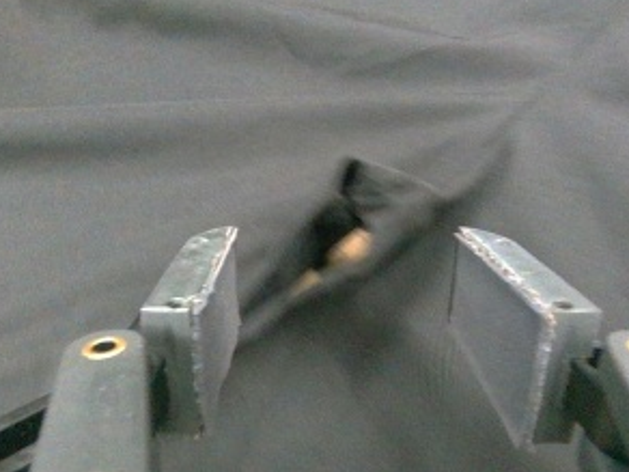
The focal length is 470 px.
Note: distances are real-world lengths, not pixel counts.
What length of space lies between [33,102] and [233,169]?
11.1 cm

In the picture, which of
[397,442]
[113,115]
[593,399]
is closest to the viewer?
[593,399]

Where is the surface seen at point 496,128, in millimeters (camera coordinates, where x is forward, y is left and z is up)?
(193, -75, 44)

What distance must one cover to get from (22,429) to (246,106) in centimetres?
16.8

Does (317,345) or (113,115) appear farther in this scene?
(113,115)

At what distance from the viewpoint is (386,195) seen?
0.560 ft

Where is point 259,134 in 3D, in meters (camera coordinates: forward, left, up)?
(0.200, 0.024, 0.043)

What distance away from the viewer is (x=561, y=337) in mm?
69

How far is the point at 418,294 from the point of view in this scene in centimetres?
16.0

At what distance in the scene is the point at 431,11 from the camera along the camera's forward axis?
0.761 ft

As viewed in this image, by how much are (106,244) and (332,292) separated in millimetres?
89

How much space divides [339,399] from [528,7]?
206 millimetres

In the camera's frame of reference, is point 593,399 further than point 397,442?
No

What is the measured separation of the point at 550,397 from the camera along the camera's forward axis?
0.071m

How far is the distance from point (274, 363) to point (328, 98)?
118mm

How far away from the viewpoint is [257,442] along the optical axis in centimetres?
13.9

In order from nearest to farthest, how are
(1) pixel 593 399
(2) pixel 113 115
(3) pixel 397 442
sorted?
(1) pixel 593 399, (3) pixel 397 442, (2) pixel 113 115

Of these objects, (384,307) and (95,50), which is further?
(95,50)

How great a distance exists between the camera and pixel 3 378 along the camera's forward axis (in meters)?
0.151

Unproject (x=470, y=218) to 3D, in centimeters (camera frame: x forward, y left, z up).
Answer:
(17.4, -5.8, 0.6)

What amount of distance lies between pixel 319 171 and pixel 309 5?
0.344ft

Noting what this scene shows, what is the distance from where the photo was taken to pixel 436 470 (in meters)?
0.135

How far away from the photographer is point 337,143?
7.76 inches
